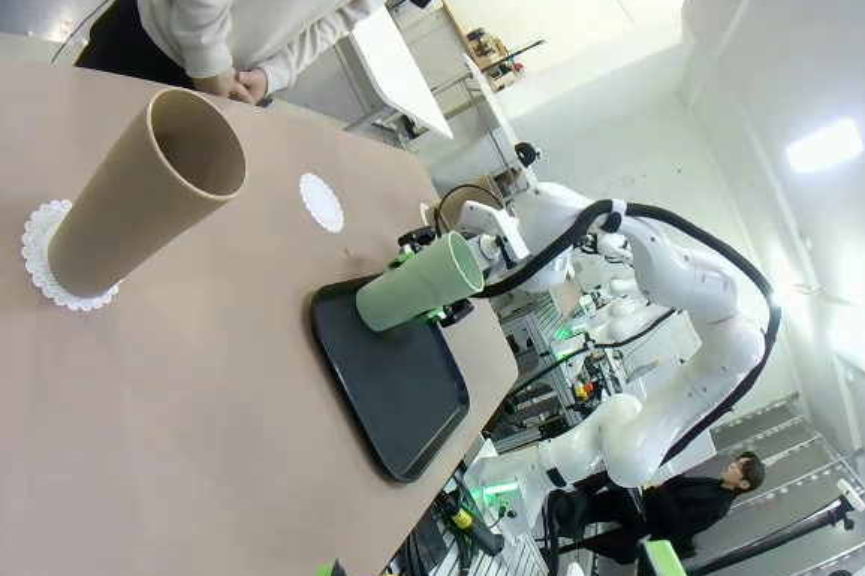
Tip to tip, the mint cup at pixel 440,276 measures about 16.5 centimeters.
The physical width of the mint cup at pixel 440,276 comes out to 6.8 centimeters.
